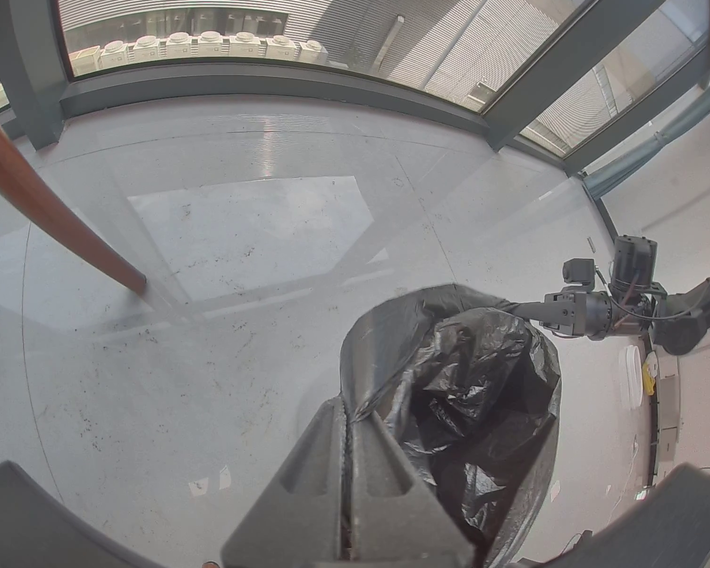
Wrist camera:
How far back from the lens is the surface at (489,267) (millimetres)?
Estimated at 612 millimetres.

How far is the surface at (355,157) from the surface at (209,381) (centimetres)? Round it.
That's roughly 52 centimetres.

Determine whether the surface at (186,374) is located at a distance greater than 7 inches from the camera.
yes

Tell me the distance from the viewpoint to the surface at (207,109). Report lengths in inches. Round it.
I'd say 16 inches.

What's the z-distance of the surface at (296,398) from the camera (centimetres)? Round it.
I'd say 32 centimetres.

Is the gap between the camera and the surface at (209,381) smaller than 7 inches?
no

